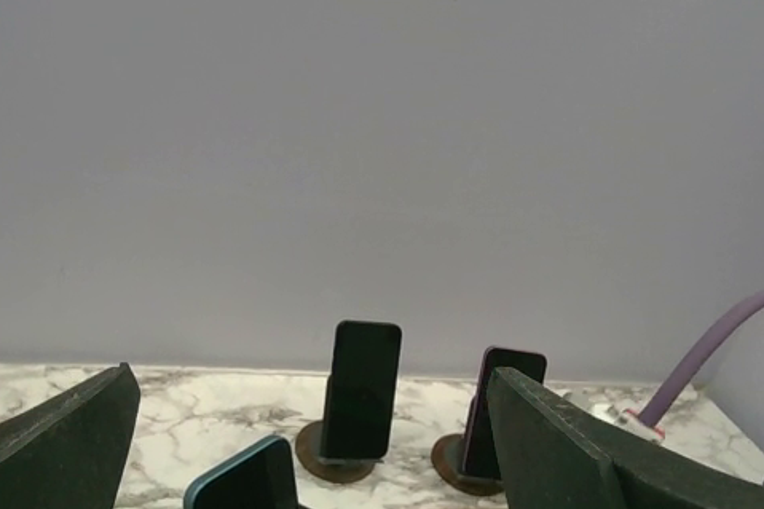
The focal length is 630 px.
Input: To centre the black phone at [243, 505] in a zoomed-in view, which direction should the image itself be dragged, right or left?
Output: right
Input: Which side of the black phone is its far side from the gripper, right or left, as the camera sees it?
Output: left
